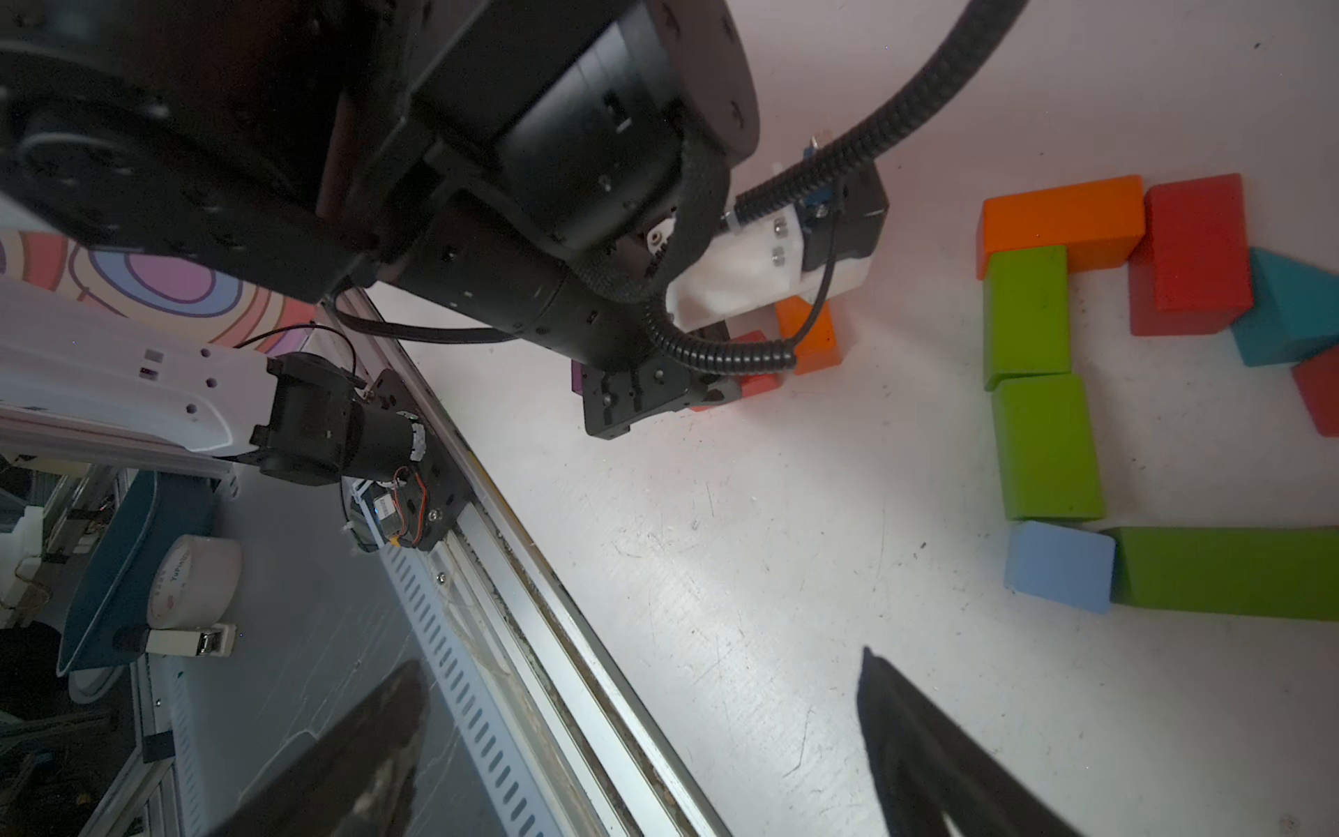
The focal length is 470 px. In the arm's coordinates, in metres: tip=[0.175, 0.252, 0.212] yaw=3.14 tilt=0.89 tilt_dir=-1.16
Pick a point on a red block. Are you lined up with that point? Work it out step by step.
Red block: at (1192, 257)
Going straight down, the gripper lands at: (812, 624)
Gap right in the image ~ 0.183 m
Gap up in the image ~ 0.147 m
Image right, in the arm's axes = (cos(yaw), sin(yaw)) = (cos(3.14), sin(3.14)) = (-1.000, 0.002)
Image up, in the arm's axes = (-sin(yaw), cos(yaw)) = (-0.002, -1.000)
Move = gap right * image right + gap up * image up = 0.183 * (-1.000, 0.002) + 0.147 * (-0.002, -1.000) = (-0.183, -0.147) m
Goal = tip + move = (0.175, 0.252) + (-0.183, -0.147) = (-0.008, 0.105) m
Distance to move = sqrt((-0.183)**2 + (-0.147)**2) = 0.235 m
Lined up (within 0.02 m)? 0.235 >= 0.02, so no
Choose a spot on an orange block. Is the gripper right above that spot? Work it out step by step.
Orange block: at (1090, 216)
Going straight down, the gripper lands at: (812, 624)
Gap right in the image ~ 0.155 m
Gap up in the image ~ 0.178 m
Image right, in the arm's axes = (cos(yaw), sin(yaw)) = (cos(3.14), sin(3.14)) = (-1.000, 0.002)
Image up, in the arm's axes = (-sin(yaw), cos(yaw)) = (-0.002, -1.000)
Move = gap right * image right + gap up * image up = 0.155 * (-1.000, 0.002) + 0.178 * (-0.002, -1.000) = (-0.155, -0.178) m
Goal = tip + move = (0.175, 0.252) + (-0.155, -0.178) = (0.020, 0.074) m
Distance to move = sqrt((-0.155)**2 + (-0.178)**2) = 0.236 m
Lined up (within 0.02 m)? 0.236 >= 0.02, so no
